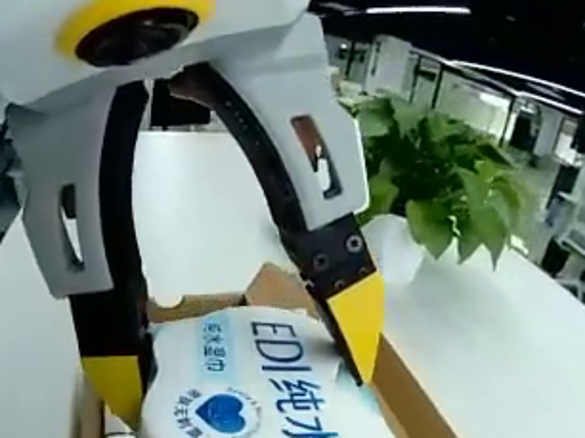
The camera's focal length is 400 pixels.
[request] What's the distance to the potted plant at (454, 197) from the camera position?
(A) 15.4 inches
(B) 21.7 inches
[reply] (B)
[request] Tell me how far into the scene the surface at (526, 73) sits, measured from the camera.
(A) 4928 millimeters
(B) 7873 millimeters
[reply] (A)
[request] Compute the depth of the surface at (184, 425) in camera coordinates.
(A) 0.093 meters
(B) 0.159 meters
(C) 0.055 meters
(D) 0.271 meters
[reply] (A)
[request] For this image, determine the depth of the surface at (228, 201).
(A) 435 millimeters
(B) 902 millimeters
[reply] (B)
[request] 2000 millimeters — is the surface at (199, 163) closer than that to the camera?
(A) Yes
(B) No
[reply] (A)
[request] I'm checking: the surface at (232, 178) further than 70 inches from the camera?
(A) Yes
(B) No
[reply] (B)
